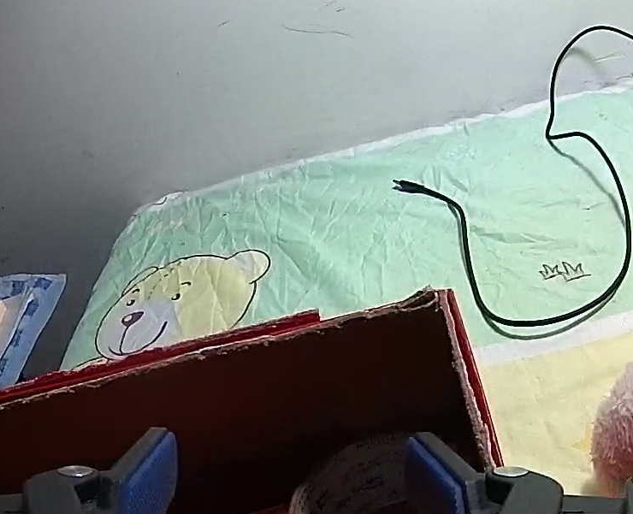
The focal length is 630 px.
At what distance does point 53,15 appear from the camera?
1.896ft

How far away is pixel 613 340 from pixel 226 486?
0.783ft

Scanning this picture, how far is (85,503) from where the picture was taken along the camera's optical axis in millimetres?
88

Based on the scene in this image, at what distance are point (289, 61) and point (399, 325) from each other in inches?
16.83

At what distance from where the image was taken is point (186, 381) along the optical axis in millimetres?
261

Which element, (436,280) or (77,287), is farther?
(77,287)

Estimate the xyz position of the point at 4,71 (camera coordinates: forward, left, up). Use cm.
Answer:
(60.9, 33.2, 20.3)

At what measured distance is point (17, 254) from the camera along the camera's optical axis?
0.739 m

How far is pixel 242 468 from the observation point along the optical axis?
11.45 inches

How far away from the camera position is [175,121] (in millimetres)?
645

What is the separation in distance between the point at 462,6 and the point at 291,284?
0.315 m

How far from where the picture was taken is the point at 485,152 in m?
0.570

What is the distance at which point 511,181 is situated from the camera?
0.519m

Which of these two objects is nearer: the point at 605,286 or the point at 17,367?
the point at 605,286

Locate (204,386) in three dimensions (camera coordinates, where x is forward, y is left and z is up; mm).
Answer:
(263, 47, -54)

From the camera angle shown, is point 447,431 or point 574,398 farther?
point 574,398

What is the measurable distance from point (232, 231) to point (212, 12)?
0.214 metres
